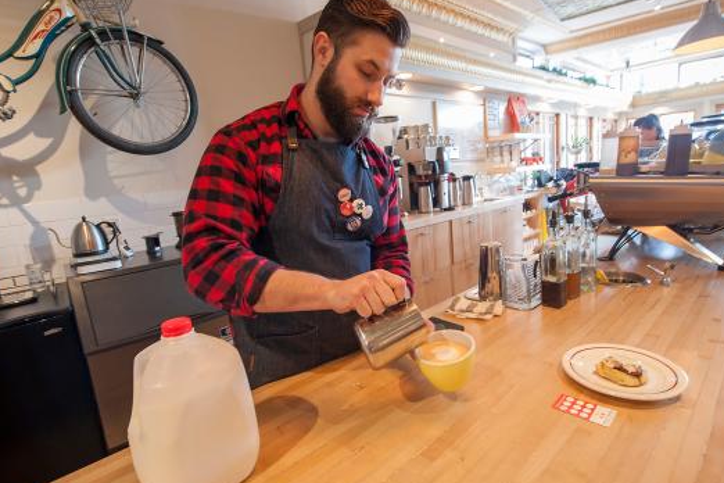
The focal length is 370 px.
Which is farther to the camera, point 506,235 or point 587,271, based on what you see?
point 506,235

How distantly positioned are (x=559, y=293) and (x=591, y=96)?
8.08m

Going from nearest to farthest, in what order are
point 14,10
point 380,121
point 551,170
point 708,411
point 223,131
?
point 708,411 < point 223,131 < point 14,10 < point 380,121 < point 551,170

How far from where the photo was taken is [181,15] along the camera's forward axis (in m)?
2.62

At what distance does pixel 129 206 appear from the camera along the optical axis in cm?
249

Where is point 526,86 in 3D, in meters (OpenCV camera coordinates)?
(2.34, -2.20, 5.19)

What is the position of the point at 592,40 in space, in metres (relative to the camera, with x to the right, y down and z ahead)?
(3.65, -3.17, 5.75)

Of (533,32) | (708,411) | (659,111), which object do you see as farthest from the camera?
(659,111)

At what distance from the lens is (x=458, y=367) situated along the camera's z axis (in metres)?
0.79

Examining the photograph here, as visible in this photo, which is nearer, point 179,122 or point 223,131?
point 223,131

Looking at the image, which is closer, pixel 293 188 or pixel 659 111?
pixel 293 188

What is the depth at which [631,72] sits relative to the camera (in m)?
10.5

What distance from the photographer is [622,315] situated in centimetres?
121

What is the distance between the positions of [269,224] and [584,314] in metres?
1.07

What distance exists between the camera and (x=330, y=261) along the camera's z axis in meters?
1.15

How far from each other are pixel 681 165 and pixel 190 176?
289 cm

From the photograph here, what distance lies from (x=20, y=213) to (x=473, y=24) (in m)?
4.94

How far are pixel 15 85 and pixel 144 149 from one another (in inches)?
26.0

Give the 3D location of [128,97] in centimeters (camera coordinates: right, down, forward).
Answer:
(-153, -94, 242)

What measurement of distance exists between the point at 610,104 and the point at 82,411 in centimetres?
1143

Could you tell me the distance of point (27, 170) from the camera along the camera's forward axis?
2.17 meters

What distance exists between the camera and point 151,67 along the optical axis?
8.37 feet

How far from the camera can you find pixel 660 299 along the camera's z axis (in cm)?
132
